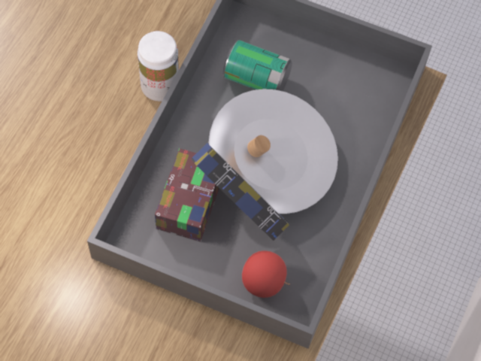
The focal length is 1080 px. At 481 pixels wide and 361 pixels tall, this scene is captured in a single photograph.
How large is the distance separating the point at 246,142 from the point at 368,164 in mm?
226

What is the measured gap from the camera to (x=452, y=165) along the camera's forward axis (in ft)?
9.375

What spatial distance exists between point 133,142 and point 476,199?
1.194 meters

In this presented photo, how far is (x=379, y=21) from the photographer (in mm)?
3057

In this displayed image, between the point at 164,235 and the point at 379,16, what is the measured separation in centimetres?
142.3

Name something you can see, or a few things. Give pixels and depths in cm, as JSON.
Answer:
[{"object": "box", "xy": [186, 199], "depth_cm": 182.8}, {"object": "cylinder", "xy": [258, 146], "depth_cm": 186.4}]

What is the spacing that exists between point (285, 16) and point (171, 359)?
2.306 ft

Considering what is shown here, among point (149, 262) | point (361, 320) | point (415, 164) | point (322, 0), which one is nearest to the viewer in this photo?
point (149, 262)

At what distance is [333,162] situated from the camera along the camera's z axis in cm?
190.8

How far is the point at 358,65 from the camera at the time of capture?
203.0cm

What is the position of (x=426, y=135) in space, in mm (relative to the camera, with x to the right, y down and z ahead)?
(500, -120, 2896)

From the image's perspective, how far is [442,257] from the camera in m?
2.740

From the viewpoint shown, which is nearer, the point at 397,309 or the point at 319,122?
the point at 319,122

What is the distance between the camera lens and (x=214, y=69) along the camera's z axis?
2017 millimetres

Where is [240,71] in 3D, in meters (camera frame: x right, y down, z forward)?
(-0.001, -0.196, 1.949)

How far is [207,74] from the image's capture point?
79.19 inches

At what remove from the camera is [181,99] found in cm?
198.6

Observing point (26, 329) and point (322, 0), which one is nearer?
point (26, 329)
